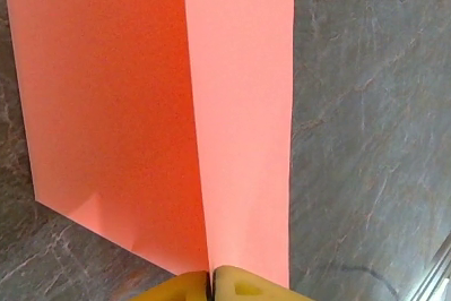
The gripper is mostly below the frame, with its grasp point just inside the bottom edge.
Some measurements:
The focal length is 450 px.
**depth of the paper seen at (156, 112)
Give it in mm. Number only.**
82

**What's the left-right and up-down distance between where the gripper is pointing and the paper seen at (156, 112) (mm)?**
12 left / 38 up

